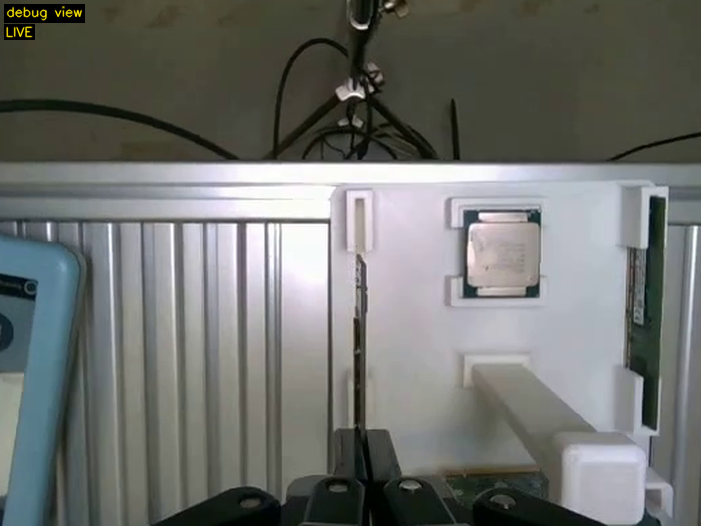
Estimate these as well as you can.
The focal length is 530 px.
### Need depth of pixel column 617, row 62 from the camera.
1161 millimetres.

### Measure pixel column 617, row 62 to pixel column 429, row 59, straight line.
411 millimetres.

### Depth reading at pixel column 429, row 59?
1148 millimetres.

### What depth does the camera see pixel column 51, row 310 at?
295 millimetres.

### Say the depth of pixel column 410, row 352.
331 millimetres.

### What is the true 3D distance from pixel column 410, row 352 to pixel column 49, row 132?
1132 millimetres.

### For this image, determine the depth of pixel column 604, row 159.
1168 millimetres.

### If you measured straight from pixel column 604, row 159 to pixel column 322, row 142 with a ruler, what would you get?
617 millimetres.

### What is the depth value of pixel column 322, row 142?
1095 millimetres.

